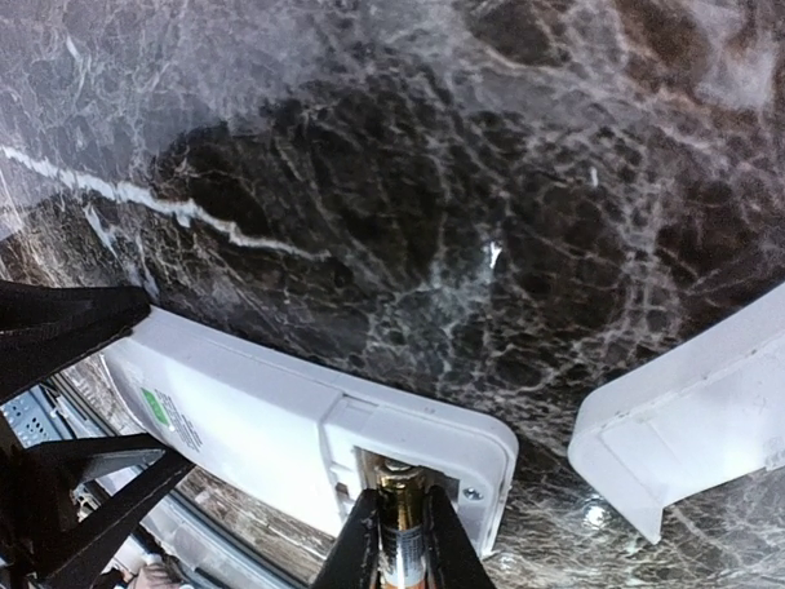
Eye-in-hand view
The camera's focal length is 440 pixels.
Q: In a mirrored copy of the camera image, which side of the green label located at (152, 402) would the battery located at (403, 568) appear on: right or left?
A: Left
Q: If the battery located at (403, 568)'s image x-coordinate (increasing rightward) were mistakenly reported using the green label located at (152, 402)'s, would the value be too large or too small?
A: Too small
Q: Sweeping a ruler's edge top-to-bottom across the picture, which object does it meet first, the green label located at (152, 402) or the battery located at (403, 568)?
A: The green label
